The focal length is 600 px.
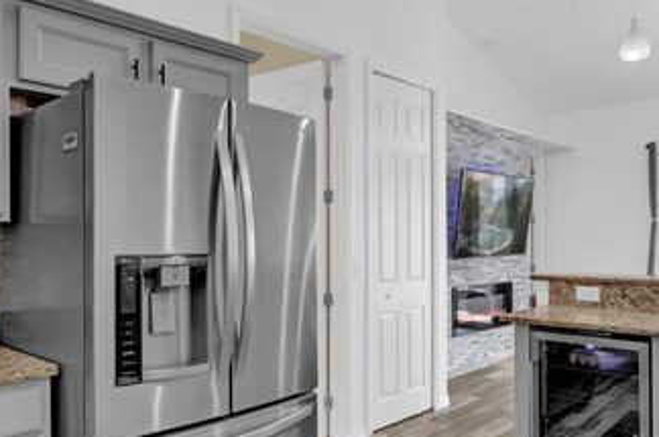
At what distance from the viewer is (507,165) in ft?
21.0

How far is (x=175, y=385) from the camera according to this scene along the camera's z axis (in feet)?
6.32

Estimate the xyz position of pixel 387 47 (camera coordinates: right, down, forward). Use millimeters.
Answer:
(409, -1183, 4271)

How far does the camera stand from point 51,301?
197 centimetres

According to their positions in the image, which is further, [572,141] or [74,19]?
[572,141]

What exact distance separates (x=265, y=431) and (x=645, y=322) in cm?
181

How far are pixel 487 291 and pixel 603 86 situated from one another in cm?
287

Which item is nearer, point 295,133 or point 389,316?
point 295,133

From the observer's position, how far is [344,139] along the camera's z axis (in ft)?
12.7

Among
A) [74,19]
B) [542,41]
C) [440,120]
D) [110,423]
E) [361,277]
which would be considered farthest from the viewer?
[542,41]

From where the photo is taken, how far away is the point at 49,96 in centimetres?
232

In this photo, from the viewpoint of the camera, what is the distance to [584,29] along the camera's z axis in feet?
19.5

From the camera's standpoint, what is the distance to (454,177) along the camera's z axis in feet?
17.9

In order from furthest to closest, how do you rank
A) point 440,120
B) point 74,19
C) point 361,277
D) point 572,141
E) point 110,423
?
point 572,141 > point 440,120 > point 361,277 > point 74,19 > point 110,423

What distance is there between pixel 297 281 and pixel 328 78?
1.99 metres

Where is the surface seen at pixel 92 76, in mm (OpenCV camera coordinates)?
(-702, -419, 1828)

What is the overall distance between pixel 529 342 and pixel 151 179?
6.65ft

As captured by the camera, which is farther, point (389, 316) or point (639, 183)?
point (639, 183)

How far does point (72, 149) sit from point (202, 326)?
70 cm

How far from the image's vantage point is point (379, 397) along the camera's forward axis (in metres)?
4.00

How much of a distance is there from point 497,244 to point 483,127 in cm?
118

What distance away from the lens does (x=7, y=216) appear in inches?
82.9

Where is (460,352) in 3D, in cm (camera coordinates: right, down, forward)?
(123, 126, 556)
